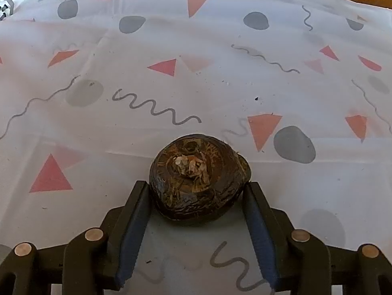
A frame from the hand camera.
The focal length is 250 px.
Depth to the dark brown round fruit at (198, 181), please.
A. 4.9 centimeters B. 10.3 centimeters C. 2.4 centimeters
B
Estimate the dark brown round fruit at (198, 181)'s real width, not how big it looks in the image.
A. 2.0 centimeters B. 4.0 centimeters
B
